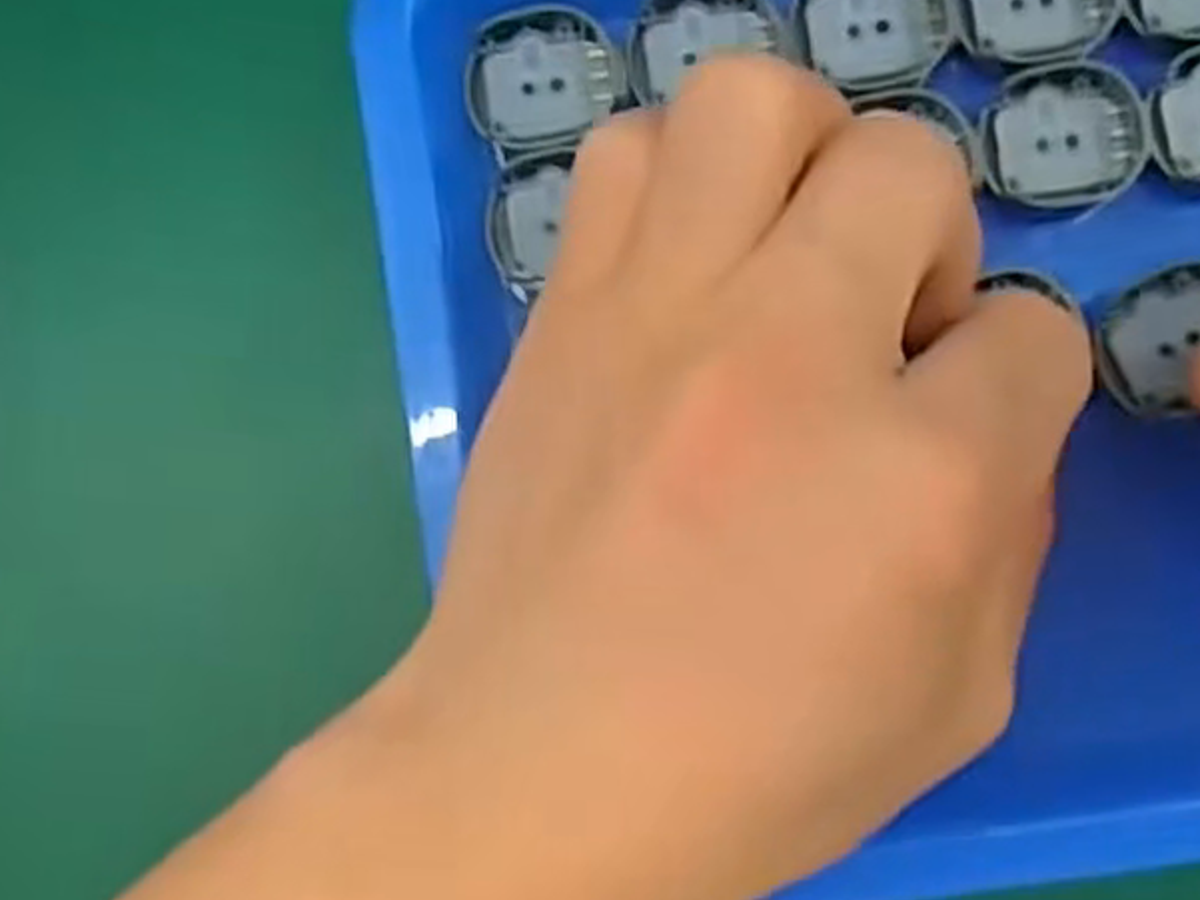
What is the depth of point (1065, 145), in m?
0.255
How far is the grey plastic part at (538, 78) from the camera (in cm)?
26.2
